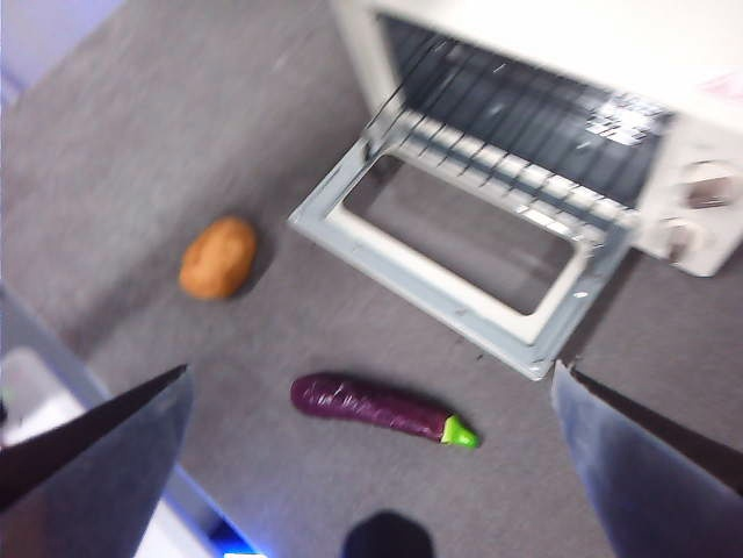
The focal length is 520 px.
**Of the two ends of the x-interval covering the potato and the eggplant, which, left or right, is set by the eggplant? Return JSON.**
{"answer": "right"}

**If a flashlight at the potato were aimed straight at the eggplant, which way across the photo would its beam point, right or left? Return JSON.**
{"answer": "right"}

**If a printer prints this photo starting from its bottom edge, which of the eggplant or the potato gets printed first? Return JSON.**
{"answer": "the eggplant"}

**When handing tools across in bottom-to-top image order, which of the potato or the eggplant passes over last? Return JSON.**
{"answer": "the potato"}

